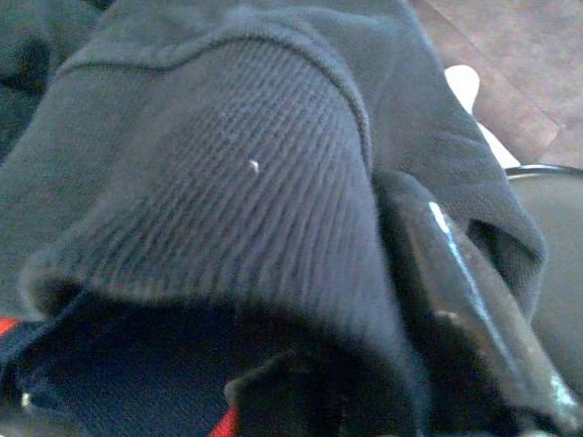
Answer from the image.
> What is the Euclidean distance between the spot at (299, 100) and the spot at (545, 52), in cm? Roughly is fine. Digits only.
85
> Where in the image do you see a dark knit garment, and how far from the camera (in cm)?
(228, 172), 5cm
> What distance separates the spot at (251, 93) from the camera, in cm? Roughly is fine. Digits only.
6
